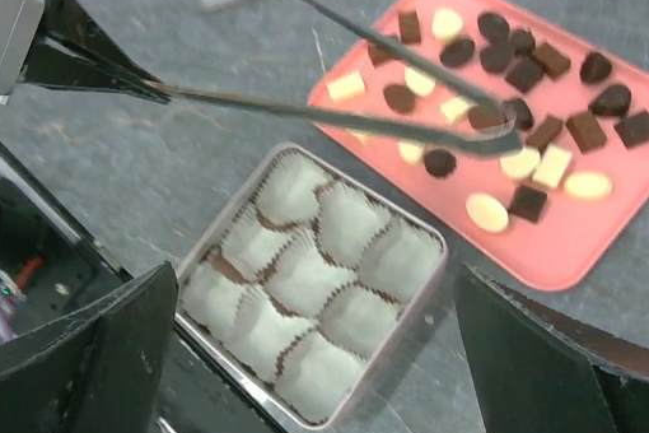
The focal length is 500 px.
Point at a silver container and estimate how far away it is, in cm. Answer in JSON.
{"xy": [262, 391], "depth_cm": 38.8}
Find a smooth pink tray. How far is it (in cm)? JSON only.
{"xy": [550, 255], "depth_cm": 41.6}
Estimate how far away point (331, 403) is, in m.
0.40
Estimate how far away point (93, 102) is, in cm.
60.6
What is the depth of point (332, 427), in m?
0.41
